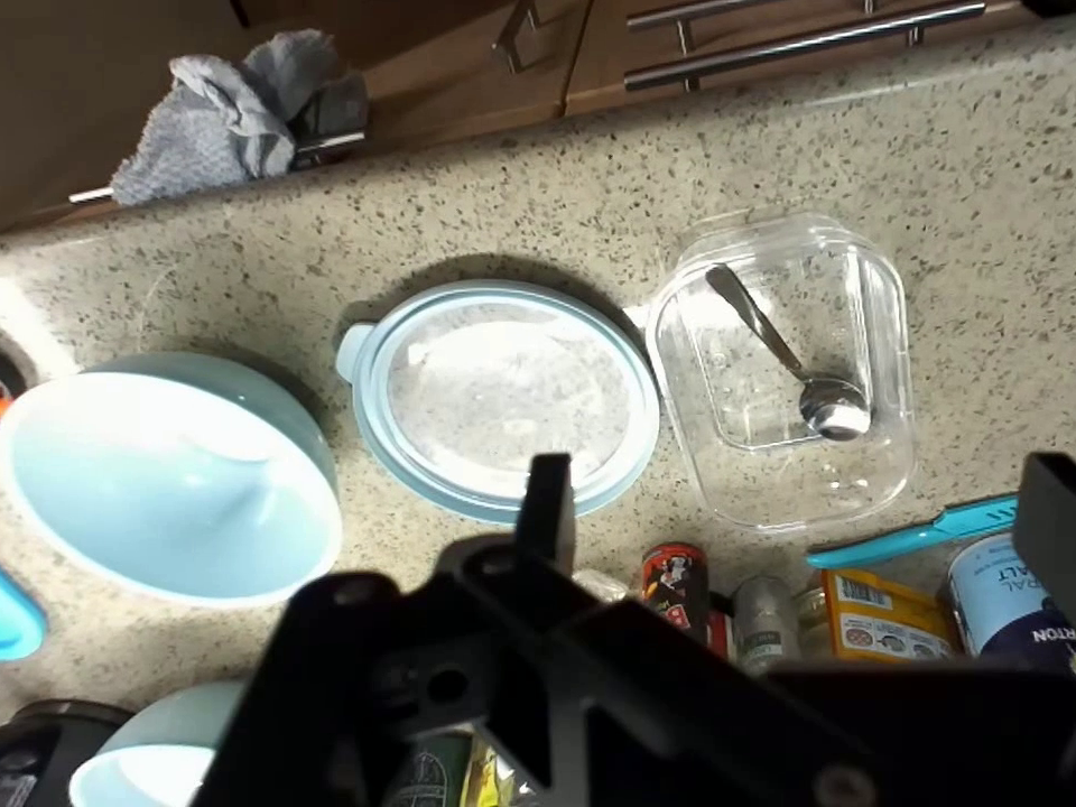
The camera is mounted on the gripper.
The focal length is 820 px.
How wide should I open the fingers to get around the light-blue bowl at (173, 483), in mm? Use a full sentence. For the light-blue bowl at (173, 483), the width is 170 mm.
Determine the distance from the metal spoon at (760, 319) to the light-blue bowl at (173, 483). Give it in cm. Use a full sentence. As the crow flies, the metal spoon at (760, 319) to the light-blue bowl at (173, 483) is 38.3 cm.
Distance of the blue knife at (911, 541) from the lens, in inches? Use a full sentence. Along the camera's viewing axis, the blue knife at (911, 541) is 23.0 in out.
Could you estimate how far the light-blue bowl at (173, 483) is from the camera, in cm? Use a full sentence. In this image, the depth of the light-blue bowl at (173, 483) is roughly 52.0 cm.
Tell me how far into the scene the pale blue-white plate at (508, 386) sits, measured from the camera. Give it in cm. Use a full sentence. The z-distance from the camera to the pale blue-white plate at (508, 386) is 50.3 cm.
